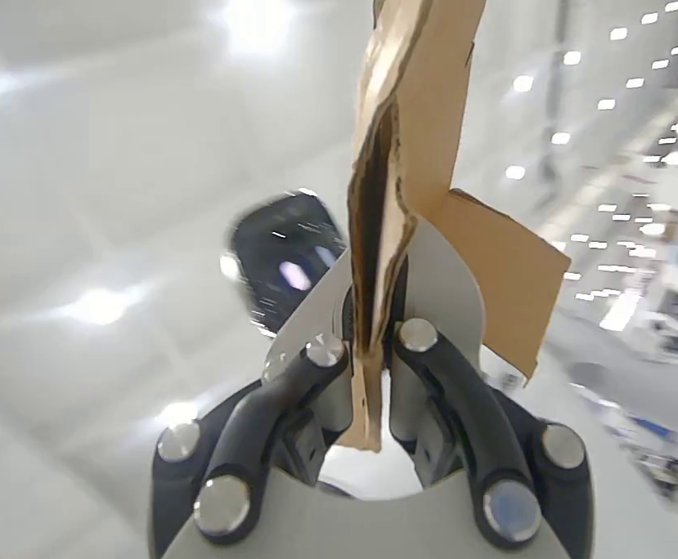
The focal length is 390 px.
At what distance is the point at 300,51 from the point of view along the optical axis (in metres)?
3.140

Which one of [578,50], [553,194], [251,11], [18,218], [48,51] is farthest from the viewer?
[553,194]

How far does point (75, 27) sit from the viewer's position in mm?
2210

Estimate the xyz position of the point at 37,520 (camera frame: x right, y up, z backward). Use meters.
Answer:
(-2.152, -1.728, -2.913)

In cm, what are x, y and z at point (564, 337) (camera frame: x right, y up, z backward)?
(29.1, -7.5, -49.4)

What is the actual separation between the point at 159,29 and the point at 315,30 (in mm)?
1287

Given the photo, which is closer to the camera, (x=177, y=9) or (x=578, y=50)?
(x=177, y=9)

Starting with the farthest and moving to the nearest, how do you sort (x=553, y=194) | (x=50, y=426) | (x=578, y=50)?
(x=553, y=194) > (x=578, y=50) > (x=50, y=426)

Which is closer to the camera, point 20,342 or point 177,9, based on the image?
point 177,9

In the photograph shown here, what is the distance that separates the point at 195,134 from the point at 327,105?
4.365 ft

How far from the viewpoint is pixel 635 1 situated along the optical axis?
487.4 cm

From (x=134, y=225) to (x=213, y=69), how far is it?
1.271 metres

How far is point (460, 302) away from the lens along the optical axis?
0.102 meters

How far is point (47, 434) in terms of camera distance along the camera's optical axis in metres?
3.232

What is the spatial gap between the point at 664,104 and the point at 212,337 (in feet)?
25.139

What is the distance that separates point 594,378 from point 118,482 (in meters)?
3.850

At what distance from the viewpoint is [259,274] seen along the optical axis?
50.2cm

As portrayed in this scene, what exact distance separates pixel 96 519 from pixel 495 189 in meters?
5.773

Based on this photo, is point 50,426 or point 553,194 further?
point 553,194

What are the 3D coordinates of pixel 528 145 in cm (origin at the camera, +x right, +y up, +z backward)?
(282.8, 196.2, -549.7)

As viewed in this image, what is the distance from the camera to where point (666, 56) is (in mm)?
5440

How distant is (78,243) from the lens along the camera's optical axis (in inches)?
106.75

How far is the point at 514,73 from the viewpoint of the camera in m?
4.775
